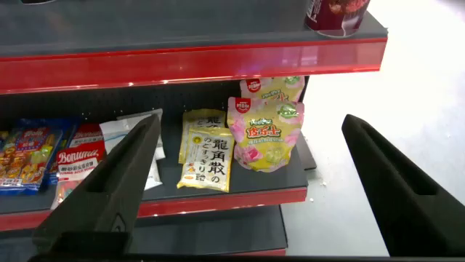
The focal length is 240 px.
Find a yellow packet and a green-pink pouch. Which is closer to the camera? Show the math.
Yellow packet: pixel (209, 148), depth: about 65.0 cm
Green-pink pouch: pixel (268, 124), depth: about 54.0 cm
Comparison: 54.0 < 65.0
Answer: green-pink pouch
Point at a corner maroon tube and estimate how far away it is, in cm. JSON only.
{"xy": [336, 14], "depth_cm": 25.7}
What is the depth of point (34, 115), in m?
0.731
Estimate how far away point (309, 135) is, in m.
1.298
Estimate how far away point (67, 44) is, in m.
0.272
